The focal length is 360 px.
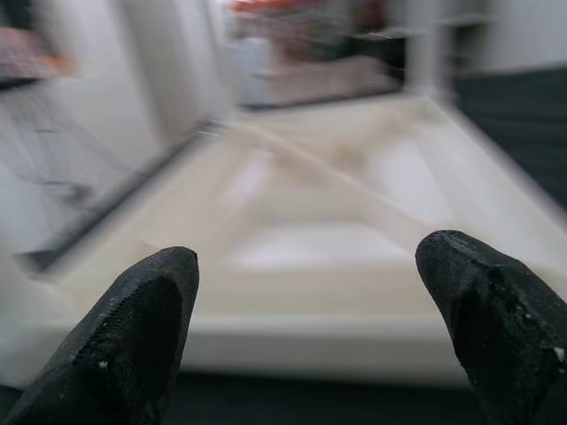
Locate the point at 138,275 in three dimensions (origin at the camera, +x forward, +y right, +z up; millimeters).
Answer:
(76, -31, -14)

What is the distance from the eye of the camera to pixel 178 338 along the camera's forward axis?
0.083 meters

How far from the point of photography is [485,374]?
7.2cm

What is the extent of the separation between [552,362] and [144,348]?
0.234 ft

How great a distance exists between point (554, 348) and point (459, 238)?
3.5 cm

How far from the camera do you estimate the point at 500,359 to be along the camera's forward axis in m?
0.068

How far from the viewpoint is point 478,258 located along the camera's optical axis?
0.252 feet

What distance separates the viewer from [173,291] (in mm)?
81

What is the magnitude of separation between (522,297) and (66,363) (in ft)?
0.261

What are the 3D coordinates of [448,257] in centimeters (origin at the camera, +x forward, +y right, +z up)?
(8.6, 4.0, -1.2)

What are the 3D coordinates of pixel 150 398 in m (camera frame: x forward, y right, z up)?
(0.070, -0.027, -0.038)

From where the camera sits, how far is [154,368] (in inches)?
2.84

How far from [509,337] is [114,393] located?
0.234ft

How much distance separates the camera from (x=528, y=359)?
0.061 meters

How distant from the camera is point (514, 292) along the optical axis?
0.066 metres

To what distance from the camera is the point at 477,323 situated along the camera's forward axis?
0.242 ft
